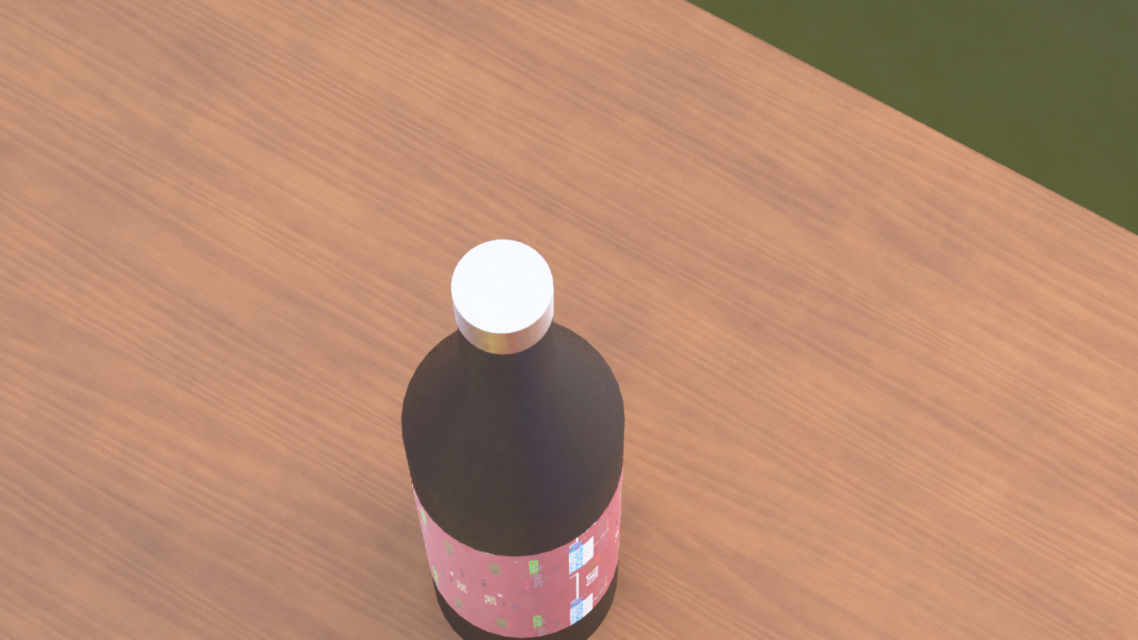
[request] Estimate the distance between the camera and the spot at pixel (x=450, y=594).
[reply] About 91.6 centimeters.
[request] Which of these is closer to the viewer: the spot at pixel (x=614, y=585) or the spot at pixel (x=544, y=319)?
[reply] The spot at pixel (x=544, y=319).
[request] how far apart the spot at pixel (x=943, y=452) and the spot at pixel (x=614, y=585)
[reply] About 15.4 centimeters.
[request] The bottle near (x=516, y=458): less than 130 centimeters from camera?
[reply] Yes.
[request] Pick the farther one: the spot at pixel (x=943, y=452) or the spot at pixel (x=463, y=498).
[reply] The spot at pixel (x=943, y=452).
